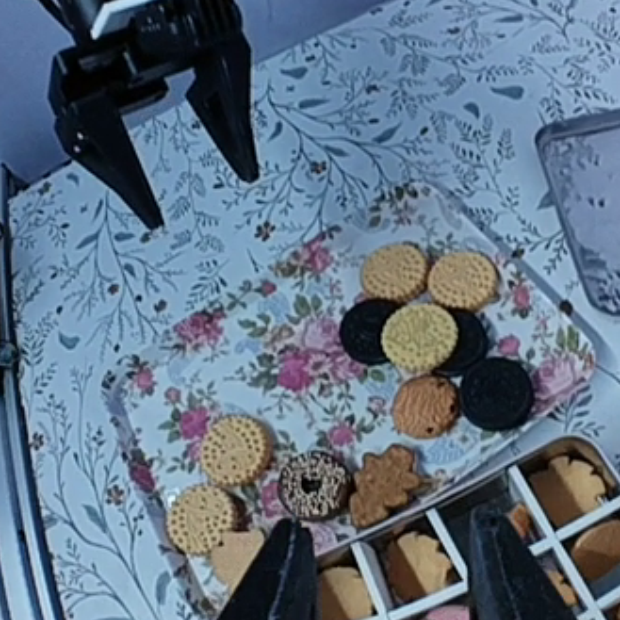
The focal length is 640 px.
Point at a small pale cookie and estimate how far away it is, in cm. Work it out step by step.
Position in the image: (423, 330)
Endpoints: (393, 363), (445, 311)
Span in pixels = √((445 - 393)² + (363 - 311)²) = 74 px
Physical span ≈ 4.7 cm
Distance from the camera = focal length × physical span / span in pixels = 640 × 4.7 / 74 = 40.6 cm
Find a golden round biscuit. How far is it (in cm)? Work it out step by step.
Position in the image: (464, 279)
Endpoints: (428, 280), (498, 280)
Span in pixels = 498 - 428 = 70 px
Physical span ≈ 4.7 cm
Distance from the camera = focal length × physical span / span in pixels = 640 × 4.7 / 70 = 43.0 cm
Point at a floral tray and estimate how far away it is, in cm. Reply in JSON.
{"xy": [259, 355], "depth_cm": 43.8}
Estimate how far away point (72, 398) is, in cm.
44.8
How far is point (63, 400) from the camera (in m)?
0.45
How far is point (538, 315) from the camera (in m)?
0.41
